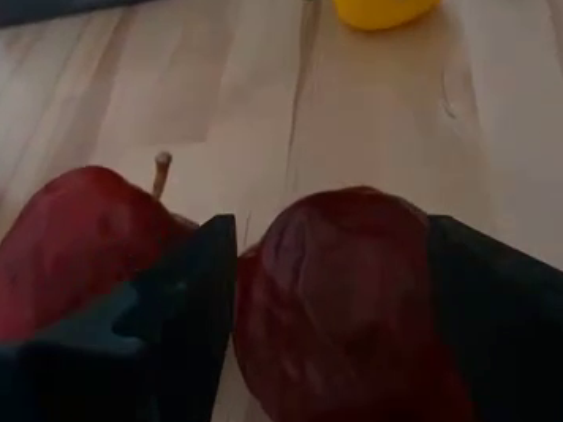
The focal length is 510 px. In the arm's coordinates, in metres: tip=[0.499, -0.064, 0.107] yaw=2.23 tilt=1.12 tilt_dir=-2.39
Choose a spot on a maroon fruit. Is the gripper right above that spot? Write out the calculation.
Maroon fruit: at (345, 307)
Spot straight below the gripper: (353, 304)
Offset right in the picture ≈ -0.002 m
Offset up in the picture ≈ -0.001 m
Picture right, in the arm's axes = (cos(yaw), sin(yaw)) = (cos(2.23), sin(2.23)) = (-0.612, 0.790)
Picture up, in the arm's axes = (-sin(yaw), cos(yaw)) = (-0.790, -0.612)
Move = offset right × picture right + offset up × picture up = -0.002 × (-0.612, 0.790) + (-0.001) × (-0.790, -0.612) = (0.002, -0.001) m
New position = tip + move = (0.499, -0.064) + (0.002, -0.001) = (0.501, -0.065) m
Distance to move = √(0.002² + (-0.001)²) = 0.002 m
Lined up (within 0.02 m)? 0.002 < 0.02, so yes
